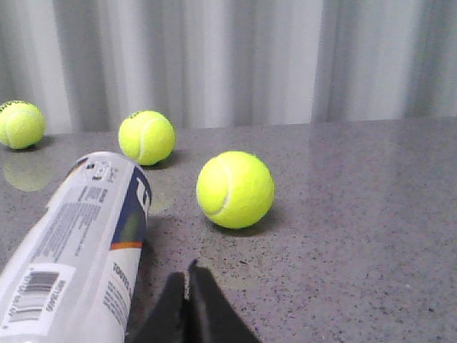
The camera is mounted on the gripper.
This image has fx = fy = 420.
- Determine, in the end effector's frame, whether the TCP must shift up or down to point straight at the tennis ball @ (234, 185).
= down
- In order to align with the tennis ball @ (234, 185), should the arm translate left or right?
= right
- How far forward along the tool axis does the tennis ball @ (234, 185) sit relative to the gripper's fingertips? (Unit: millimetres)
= 215
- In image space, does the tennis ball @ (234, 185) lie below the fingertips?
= no
